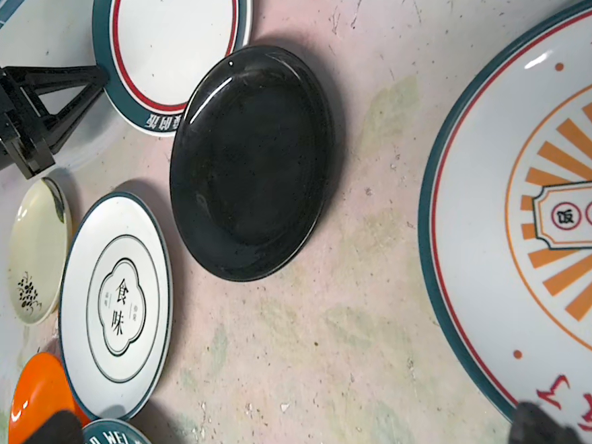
depth at the spot at (270,340):
309 mm
camera range to the spot at (59,41):
561 mm
deeper of the spot at (190,79) and the spot at (470,351):
the spot at (190,79)
the spot at (470,351) distance from the spot at (299,372):
113 mm
estimated depth of the spot at (350,16):
281 mm
the spot at (299,372) depth from viewpoint:
293 mm
